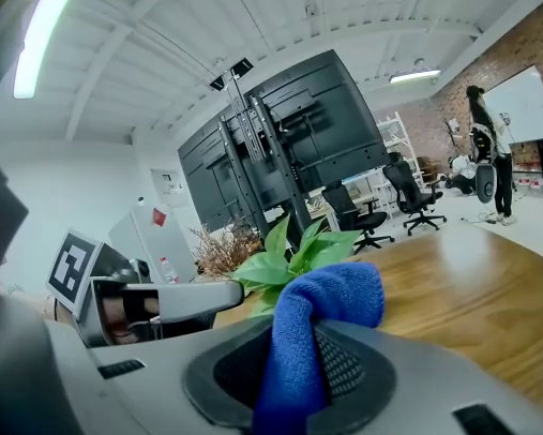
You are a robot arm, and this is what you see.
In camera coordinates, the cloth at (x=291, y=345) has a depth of 7.2 cm.
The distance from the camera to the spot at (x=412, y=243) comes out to 35.1 cm.
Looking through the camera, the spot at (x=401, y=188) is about 172.2 cm away.
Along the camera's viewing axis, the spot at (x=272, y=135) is 66.7 cm out.
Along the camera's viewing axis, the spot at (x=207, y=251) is 51.1 cm out.
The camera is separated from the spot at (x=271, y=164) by 77.9 cm.
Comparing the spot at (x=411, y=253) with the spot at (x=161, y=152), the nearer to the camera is the spot at (x=411, y=253).
